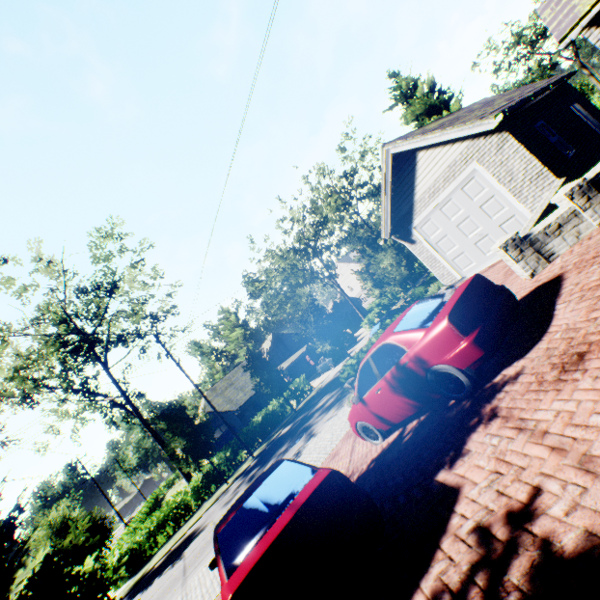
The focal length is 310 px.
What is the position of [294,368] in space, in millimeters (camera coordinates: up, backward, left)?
(-9095, -40508, 686)

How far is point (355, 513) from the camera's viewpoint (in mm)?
3334

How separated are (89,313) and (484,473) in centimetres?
2674

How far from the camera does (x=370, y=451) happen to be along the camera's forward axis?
7.25 metres

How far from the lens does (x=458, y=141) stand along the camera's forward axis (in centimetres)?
1022

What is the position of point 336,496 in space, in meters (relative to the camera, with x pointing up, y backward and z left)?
(-2.21, -3.45, -0.41)

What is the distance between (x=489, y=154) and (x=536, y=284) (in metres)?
6.19

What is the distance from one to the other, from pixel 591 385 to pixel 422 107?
26005mm

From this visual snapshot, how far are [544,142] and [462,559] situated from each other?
12296 mm

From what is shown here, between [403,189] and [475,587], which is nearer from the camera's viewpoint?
[475,587]

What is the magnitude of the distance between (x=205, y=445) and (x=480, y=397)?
68.5 feet

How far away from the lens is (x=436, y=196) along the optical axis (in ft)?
38.1

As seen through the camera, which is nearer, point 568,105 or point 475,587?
point 475,587

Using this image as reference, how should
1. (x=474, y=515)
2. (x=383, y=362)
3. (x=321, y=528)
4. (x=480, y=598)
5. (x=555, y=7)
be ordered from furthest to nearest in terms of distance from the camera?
1. (x=555, y=7)
2. (x=383, y=362)
3. (x=321, y=528)
4. (x=474, y=515)
5. (x=480, y=598)

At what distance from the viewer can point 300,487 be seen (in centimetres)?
379

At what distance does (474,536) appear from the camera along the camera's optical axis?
2.73m

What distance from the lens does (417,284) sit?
125 feet

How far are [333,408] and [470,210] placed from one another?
39.2 feet

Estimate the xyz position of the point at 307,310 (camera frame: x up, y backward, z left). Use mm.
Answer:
(-581, -17384, -413)

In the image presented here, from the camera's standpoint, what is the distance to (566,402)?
2999 millimetres

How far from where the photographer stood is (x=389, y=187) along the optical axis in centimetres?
1215

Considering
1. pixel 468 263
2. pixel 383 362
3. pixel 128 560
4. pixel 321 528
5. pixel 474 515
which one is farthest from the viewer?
pixel 128 560

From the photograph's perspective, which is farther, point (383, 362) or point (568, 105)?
point (568, 105)
